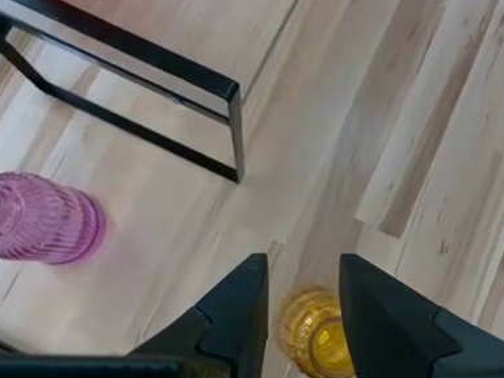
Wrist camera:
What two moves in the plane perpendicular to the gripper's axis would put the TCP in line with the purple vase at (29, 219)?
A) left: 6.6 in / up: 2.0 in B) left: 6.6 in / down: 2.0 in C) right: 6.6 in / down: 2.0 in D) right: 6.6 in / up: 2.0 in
B)
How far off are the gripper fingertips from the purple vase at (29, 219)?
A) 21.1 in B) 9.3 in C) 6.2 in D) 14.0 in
B)
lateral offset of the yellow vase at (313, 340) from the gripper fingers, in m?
Right: 0.015 m
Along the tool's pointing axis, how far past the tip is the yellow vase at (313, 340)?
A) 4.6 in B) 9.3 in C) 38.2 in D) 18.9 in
A)
